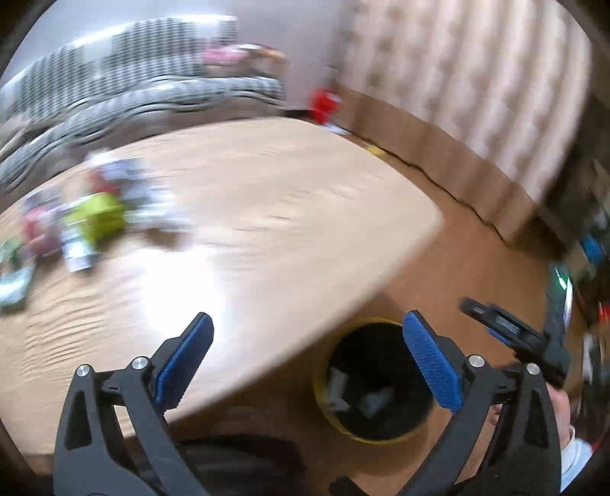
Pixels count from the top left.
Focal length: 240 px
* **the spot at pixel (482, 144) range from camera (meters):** 1.208
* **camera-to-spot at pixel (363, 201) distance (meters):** 0.360
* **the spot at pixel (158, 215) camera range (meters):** 0.258
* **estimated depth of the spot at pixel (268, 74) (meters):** 0.932
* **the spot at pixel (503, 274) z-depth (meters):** 1.076
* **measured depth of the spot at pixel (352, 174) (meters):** 0.416
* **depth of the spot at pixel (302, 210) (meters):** 0.313
